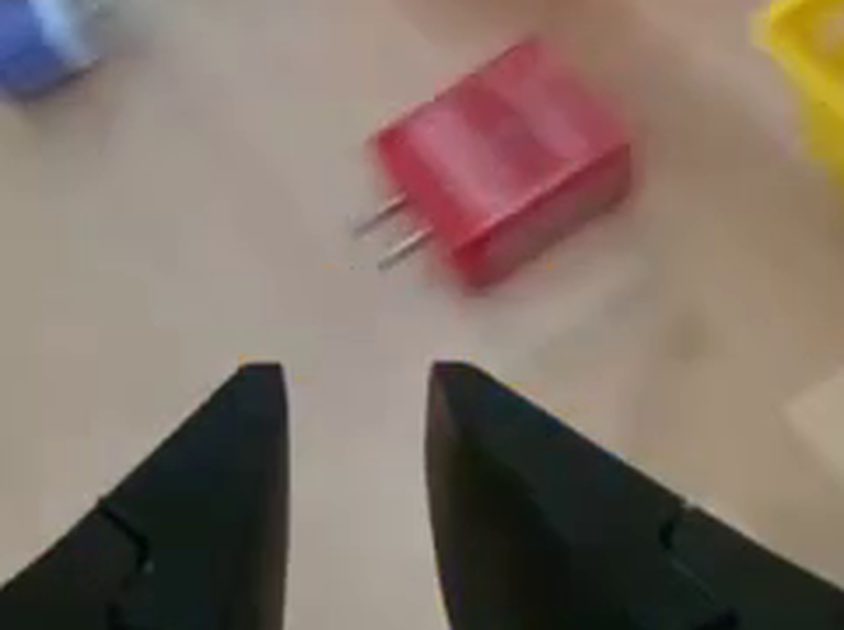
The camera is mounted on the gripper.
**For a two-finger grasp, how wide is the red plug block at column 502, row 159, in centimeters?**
5.7

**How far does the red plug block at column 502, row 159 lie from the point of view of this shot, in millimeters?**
296

